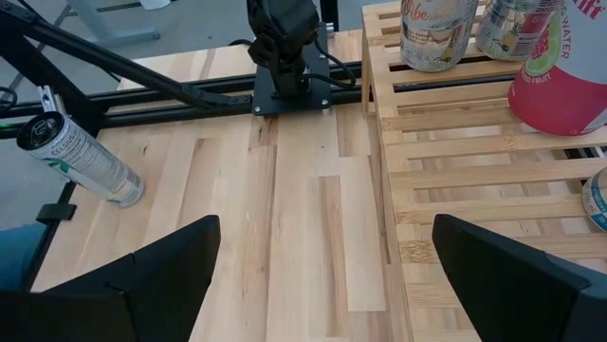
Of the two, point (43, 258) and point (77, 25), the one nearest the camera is point (43, 258).
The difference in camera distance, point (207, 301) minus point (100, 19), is -1.764 m.
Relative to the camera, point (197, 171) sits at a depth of 0.475 m.
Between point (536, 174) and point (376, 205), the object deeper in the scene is point (376, 205).
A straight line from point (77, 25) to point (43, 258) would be 2.794 m long.
